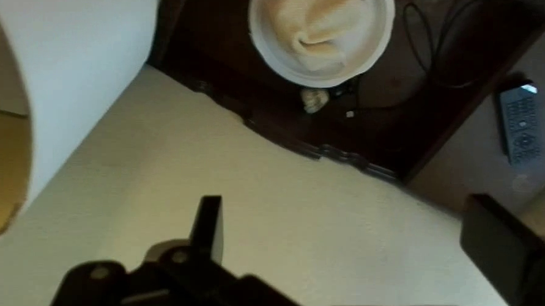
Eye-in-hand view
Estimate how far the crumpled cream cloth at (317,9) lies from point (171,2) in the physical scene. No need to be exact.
Approximately 25 centimetres.
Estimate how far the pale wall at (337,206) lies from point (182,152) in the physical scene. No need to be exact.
Approximately 28 centimetres.
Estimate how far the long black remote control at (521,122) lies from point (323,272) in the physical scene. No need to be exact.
Approximately 44 centimetres.
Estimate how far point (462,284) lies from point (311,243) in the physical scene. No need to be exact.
Approximately 32 centimetres.
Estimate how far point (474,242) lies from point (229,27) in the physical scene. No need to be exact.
Approximately 76 centimetres.
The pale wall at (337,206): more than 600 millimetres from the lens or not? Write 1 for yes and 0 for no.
1
